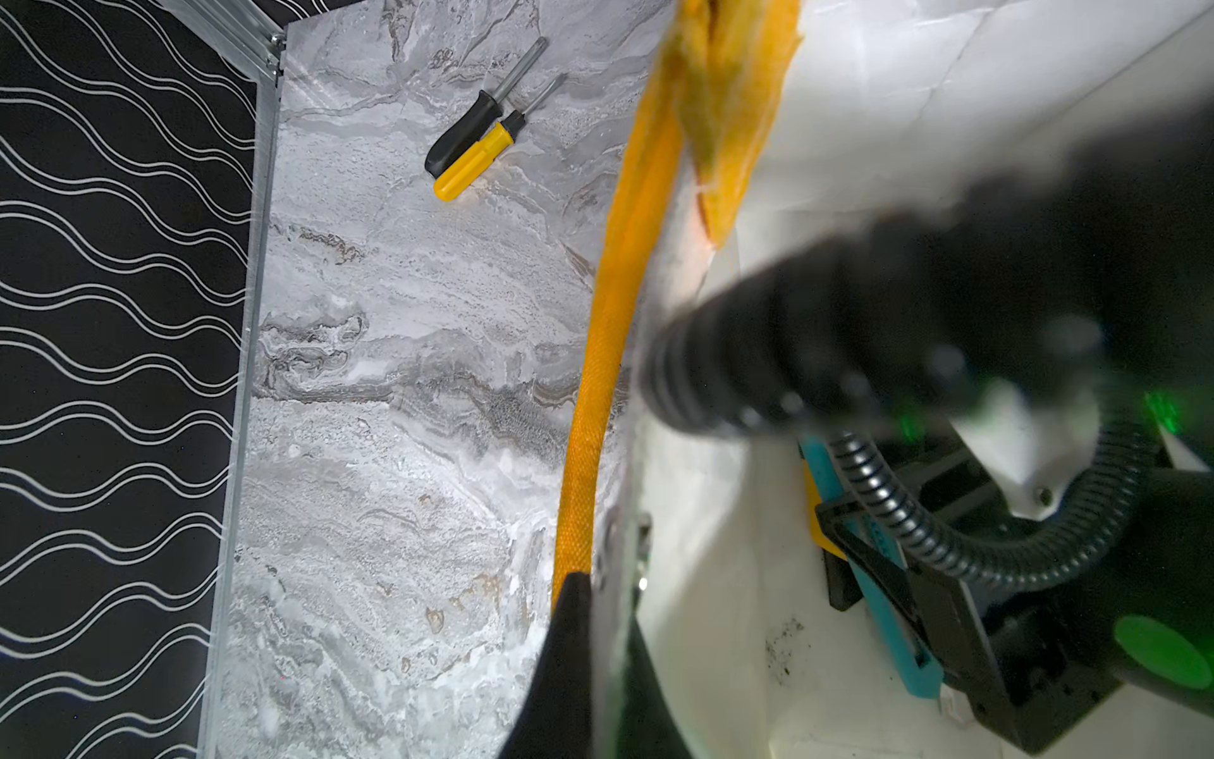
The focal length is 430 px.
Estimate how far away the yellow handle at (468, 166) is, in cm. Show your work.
Real span ≈ 7.4 cm
Edges: (437, 196), (506, 131)
Span in pixels = √((506 − 437)² + (196 − 131)²) = 95 px
Distance = focal length × real span ÷ span in pixels = 430 × 7.4 ÷ 95 = 33.5 cm
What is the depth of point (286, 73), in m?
0.43
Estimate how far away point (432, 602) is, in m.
0.29
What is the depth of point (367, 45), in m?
0.41
